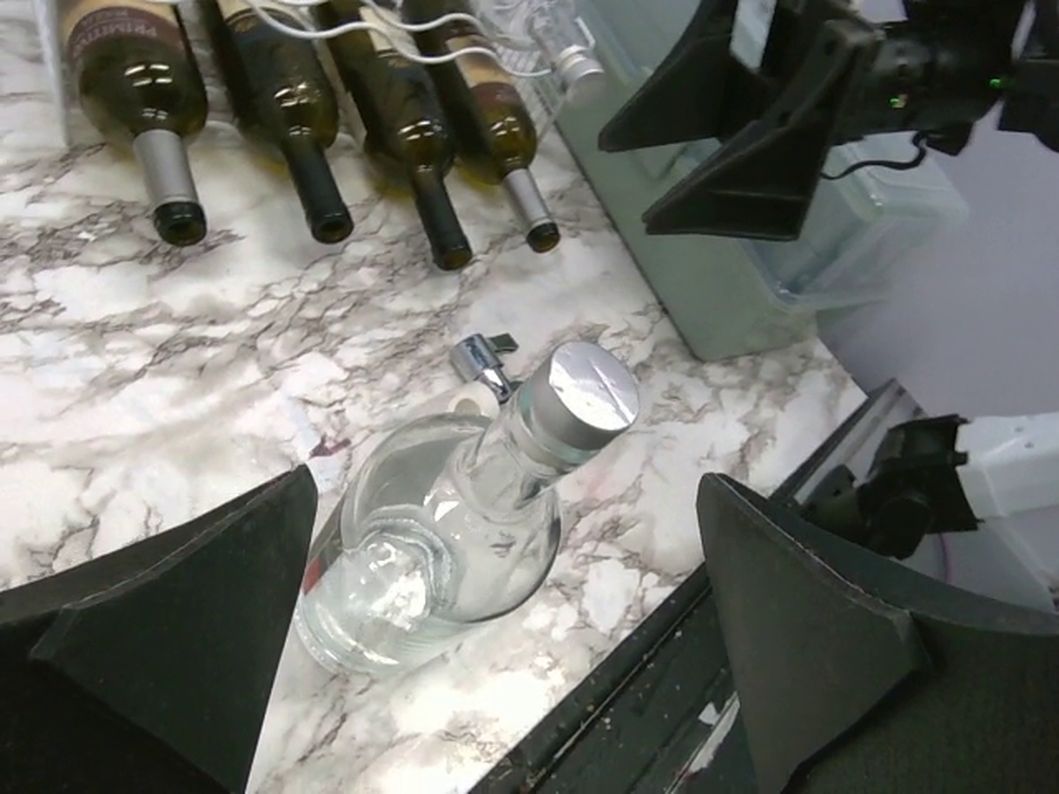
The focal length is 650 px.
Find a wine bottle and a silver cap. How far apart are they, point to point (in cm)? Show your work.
Wine bottle: pixel (138, 81), depth ≈ 39.2 cm
Silver cap: pixel (583, 397), depth ≈ 19.1 cm
Gap in the image plane ≈ 32.3 cm
Depth gap = 39.2 - 19.1 = 20.1 cm
Distance = √(gap in the image plane² + depth gap²) = √(32.3² + 20.1²) = 38.0 cm
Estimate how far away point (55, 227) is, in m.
0.392
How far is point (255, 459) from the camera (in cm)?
38.0
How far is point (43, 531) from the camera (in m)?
0.313
